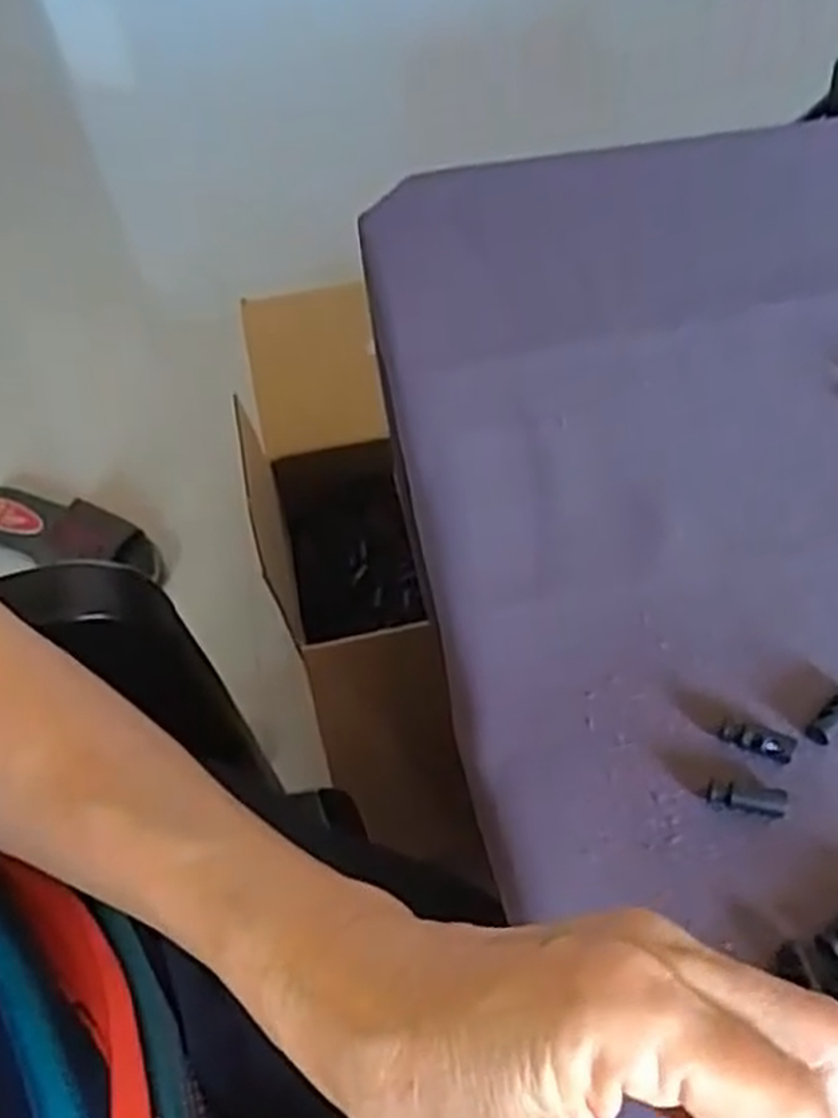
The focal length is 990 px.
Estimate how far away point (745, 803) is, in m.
0.313
